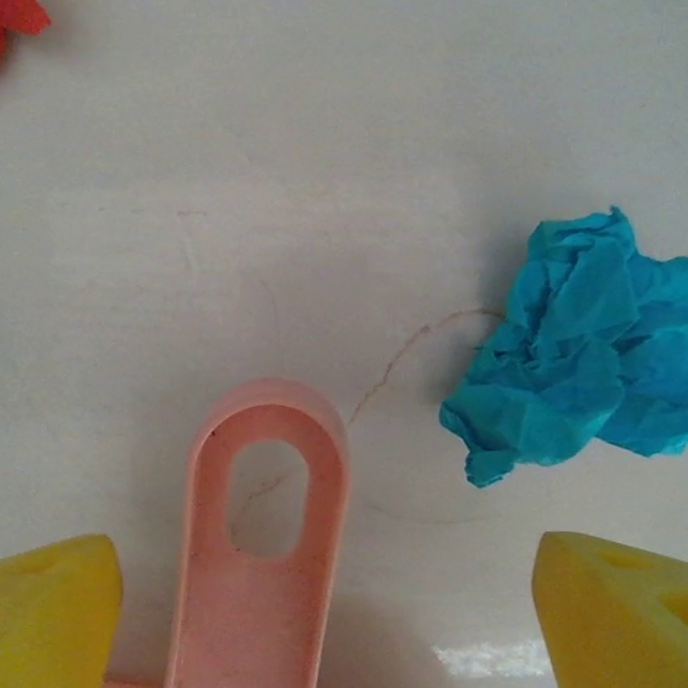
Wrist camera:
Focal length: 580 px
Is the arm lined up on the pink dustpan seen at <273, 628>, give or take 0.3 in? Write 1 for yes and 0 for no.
0
